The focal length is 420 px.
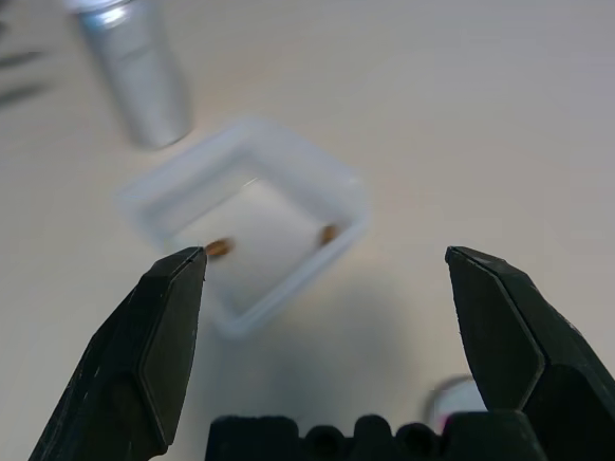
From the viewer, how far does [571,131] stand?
295 millimetres

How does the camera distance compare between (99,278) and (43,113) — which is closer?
(99,278)

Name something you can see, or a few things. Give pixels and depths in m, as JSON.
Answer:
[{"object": "box", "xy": [171, 185], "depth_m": 0.270}, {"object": "small round cap", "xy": [453, 402], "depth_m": 0.180}]

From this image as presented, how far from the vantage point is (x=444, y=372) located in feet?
0.62

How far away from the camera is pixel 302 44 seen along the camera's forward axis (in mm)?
429

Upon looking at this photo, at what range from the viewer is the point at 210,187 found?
0.923 feet

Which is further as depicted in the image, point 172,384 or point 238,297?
point 238,297

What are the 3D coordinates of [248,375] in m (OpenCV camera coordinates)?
(-0.028, 0.069, 0.197)

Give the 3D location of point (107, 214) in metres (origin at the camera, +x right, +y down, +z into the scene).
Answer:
(-0.138, -0.011, 0.284)

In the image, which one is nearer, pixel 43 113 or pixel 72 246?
pixel 72 246

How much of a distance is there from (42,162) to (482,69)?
37.5cm

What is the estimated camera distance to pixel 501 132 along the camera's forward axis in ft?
0.99

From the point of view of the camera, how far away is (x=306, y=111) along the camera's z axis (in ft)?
1.14

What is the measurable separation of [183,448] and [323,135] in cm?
23.1

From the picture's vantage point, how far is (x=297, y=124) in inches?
13.20

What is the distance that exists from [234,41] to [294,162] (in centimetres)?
23.2

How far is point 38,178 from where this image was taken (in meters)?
0.32

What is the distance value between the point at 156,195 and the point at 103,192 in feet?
0.20
